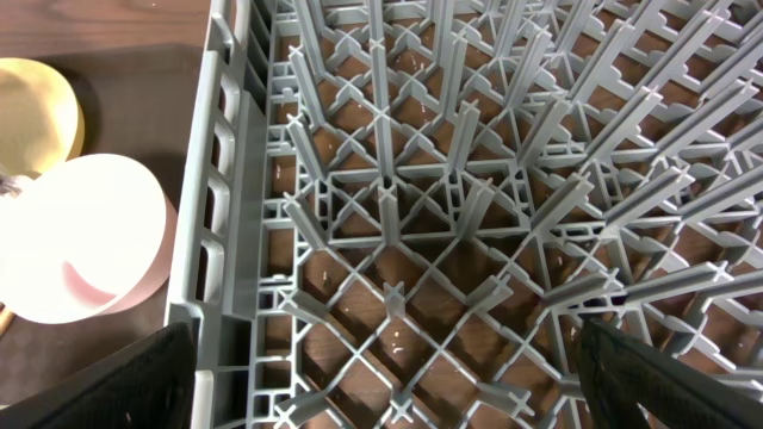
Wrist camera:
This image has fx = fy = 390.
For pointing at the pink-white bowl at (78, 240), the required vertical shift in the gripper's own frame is down.
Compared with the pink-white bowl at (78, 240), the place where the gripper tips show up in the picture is lower.
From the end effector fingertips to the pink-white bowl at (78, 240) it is 307 mm.
